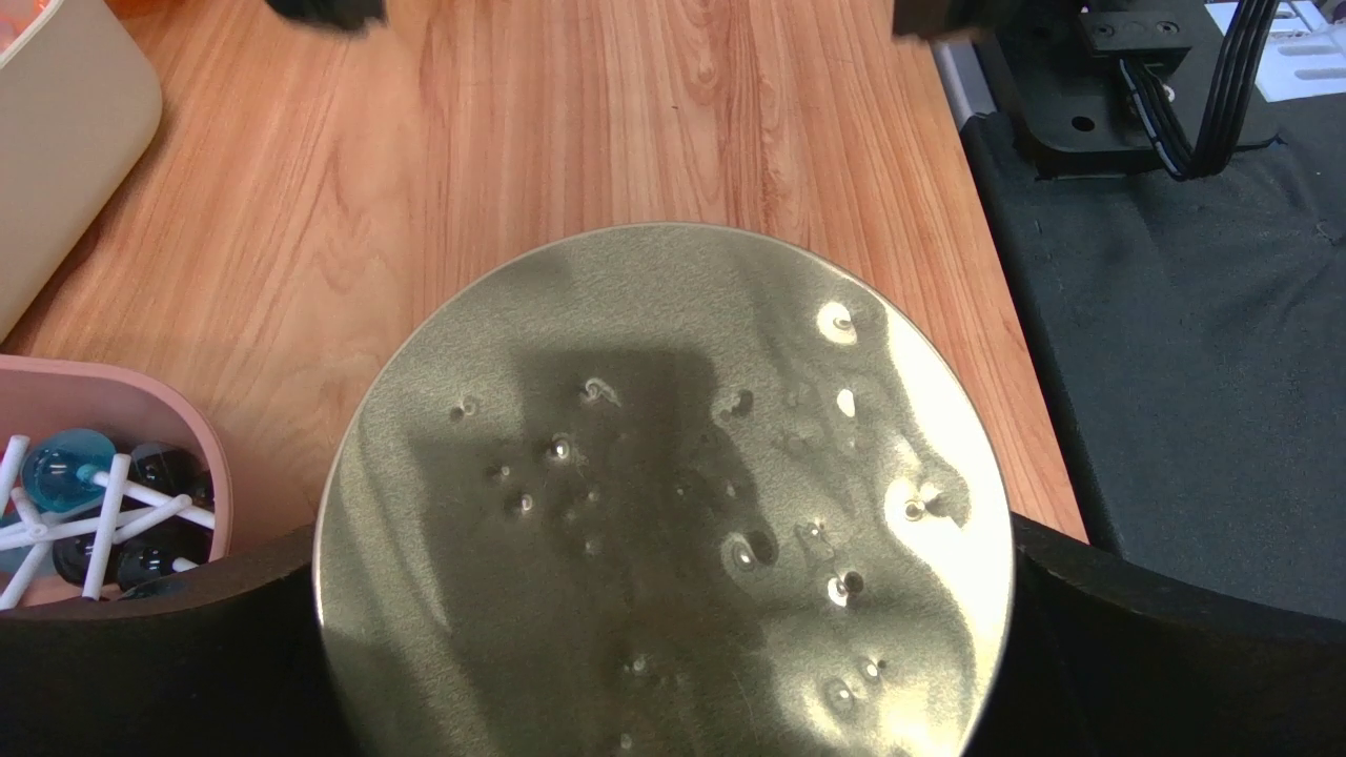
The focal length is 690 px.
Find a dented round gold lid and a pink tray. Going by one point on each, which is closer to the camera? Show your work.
Dented round gold lid: at (666, 558), depth ≈ 7.8 cm
Pink tray: at (58, 392), depth ≈ 12.6 cm
Comparison: 7.8 < 12.6
Closer to the camera: dented round gold lid
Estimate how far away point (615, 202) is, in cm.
19.3
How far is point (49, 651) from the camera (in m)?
0.05
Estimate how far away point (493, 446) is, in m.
0.08
